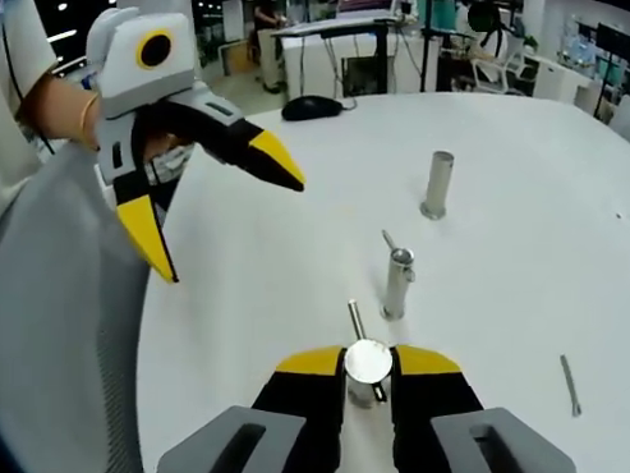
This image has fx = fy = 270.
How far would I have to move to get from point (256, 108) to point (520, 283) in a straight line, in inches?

122.9 inches

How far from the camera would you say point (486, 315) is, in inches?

6.6 inches

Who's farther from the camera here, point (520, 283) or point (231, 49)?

Point (231, 49)

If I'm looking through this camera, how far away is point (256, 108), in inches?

109.7 inches

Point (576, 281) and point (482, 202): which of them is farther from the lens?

Point (482, 202)

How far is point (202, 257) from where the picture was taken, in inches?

9.9 inches

